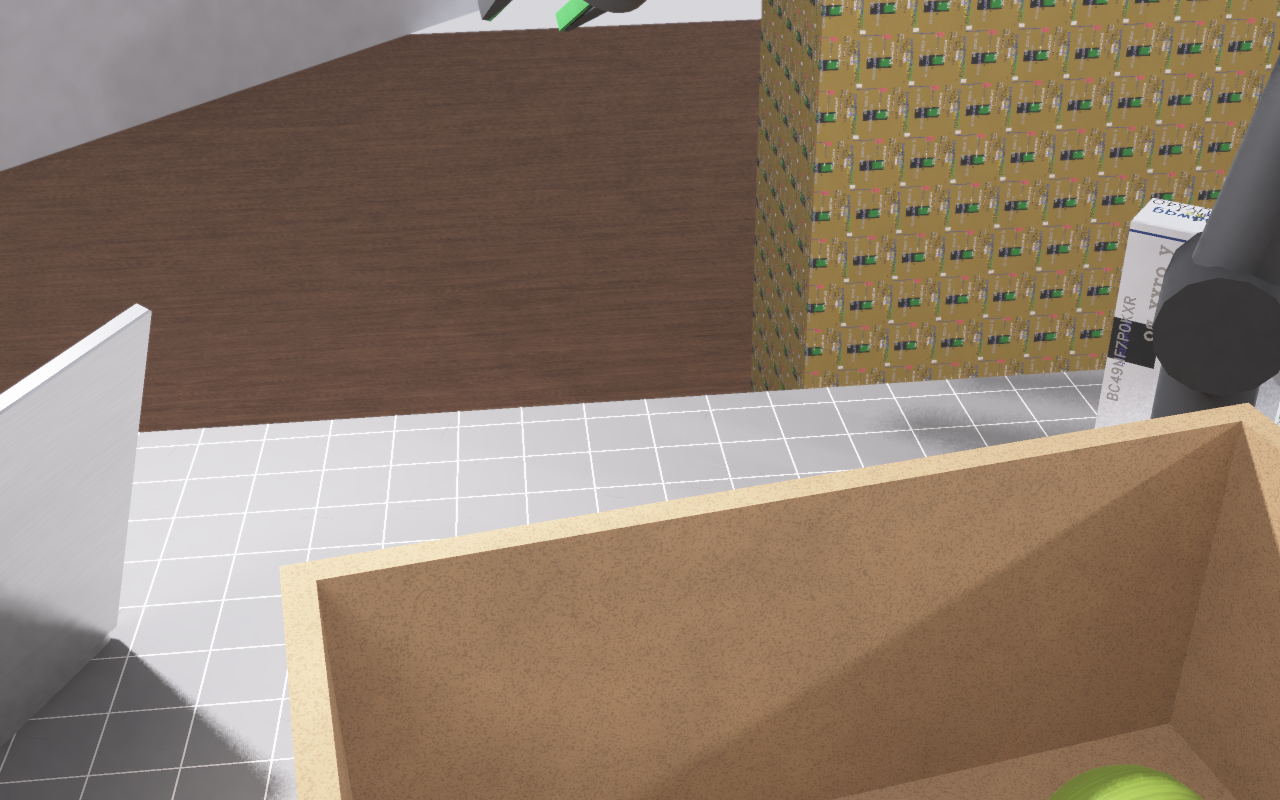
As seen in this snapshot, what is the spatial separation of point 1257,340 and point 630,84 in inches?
147.85

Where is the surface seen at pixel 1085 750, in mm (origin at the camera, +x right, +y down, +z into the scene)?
(206, 162, 634)

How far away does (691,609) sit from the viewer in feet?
1.75

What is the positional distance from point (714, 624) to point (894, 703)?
0.10 metres

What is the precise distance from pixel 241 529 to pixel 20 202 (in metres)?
3.03

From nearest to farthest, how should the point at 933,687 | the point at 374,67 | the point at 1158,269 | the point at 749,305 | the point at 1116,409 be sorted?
1. the point at 933,687
2. the point at 1158,269
3. the point at 1116,409
4. the point at 749,305
5. the point at 374,67

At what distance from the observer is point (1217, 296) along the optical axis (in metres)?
0.62

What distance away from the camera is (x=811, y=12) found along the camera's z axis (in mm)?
1865

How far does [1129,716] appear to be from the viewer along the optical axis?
2.092 ft

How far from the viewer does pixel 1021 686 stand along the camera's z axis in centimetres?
60.7

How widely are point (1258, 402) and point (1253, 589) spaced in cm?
18.4

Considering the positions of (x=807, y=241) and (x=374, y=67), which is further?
(x=374, y=67)

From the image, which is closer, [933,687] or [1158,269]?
[933,687]

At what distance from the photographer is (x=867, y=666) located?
0.57 metres

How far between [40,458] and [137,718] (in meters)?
0.17

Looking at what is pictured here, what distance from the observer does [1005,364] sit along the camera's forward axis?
6.885 ft

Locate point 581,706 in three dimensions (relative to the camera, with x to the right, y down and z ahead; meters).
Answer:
(-0.023, 0.122, 0.543)

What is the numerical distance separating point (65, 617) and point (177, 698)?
0.07 m

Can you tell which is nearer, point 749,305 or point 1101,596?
point 1101,596

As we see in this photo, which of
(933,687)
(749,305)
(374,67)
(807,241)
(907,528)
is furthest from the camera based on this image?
(374,67)

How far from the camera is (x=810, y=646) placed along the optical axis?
1.840ft

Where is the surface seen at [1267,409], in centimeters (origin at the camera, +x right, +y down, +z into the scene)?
(33.2, 0.5, 72.3)

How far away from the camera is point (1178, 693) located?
0.64m
